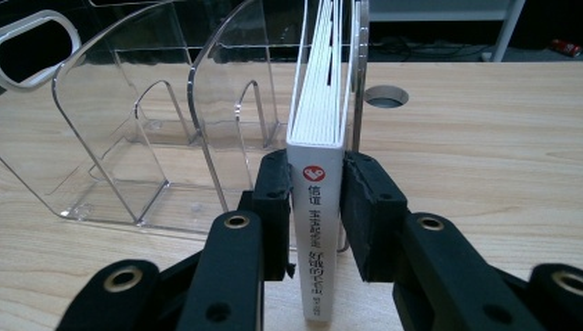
Q1. Say the depth of pixel (65, 198). Measure in meters.
A1. roughly 0.252m

Q2. Check if the thin white book located at (317, 208) is closer to camera than pixel (501, 161).
A2. yep

Q3. If I drew a straight line from the thin white book located at (317, 208) to pixel (501, 161), how long would it be in meters?
A3. roughly 0.228m

Q4. Which of pixel (204, 189) or pixel (381, 57) is the shorter distance from the camera?
A4. pixel (204, 189)

Q5. What distance separates pixel (65, 198) from pixel (381, 57) in meters?
A5. roughly 1.843m

Q6. Find the distance between pixel (463, 28) and the camera. Measure in meters.
A6. roughly 1.732m

Q7. depth of pixel (446, 40)
Measure in meters.
A7. roughly 1.802m

Q8. Tell me the distance from the camera to pixel (280, 22). Measure in meters.
A8. roughly 0.248m

